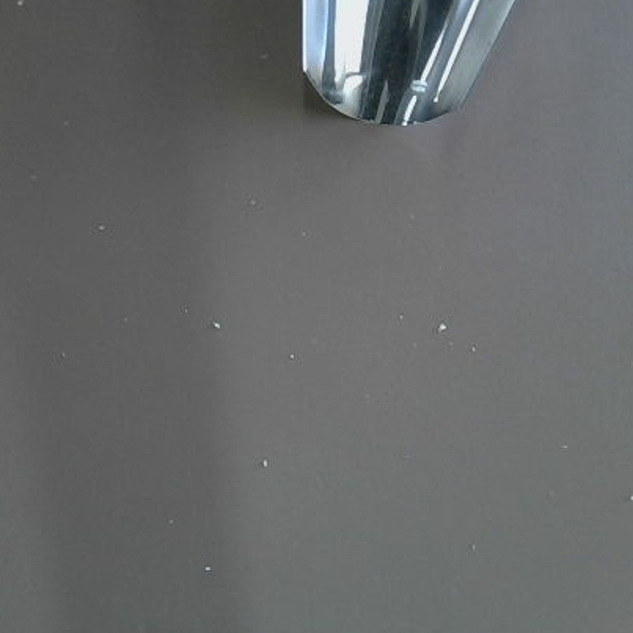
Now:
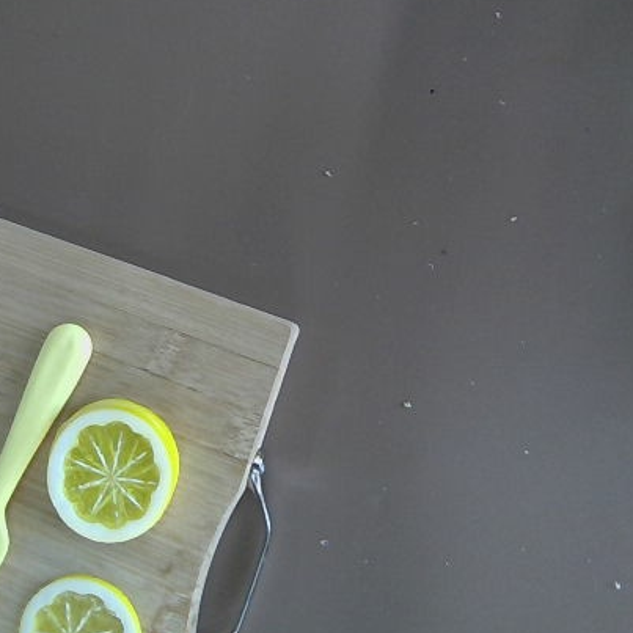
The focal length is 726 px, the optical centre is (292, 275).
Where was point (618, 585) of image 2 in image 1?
[217, 324]
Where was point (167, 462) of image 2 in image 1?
out of view
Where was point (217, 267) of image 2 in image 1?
out of view
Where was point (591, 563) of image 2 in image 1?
[189, 311]
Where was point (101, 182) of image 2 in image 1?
out of view
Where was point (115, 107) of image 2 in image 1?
out of view
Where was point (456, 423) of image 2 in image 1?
[30, 220]
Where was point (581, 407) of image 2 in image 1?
[138, 170]
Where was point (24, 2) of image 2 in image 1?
out of view
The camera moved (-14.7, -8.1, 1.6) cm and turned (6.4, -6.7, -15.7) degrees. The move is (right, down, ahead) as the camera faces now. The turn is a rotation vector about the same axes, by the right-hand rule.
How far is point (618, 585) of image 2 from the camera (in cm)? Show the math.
Match in image 1: (217, 324)
Lens distortion: small
With the camera's turn undone = (217, 324) rotated by (-6.4, 6.7, 15.7) degrees = (279, 394)
Parallax in x = 279 - 618 = -339 px
Pixels from centre = 279 - 292 = -13 px
Depth = (focal length * move right - pixels from centre * move ahead) / parallax = (726 * (-14.7) - (-13) * 1.6) / (-339) = (-10672.2 - (-20.8)) / (-339) = -10651.4 / (-339) = 31.4 cm
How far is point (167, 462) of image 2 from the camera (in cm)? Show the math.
Match in image 1: out of view, so can't triangulate
Depth ~ 31.4 cm
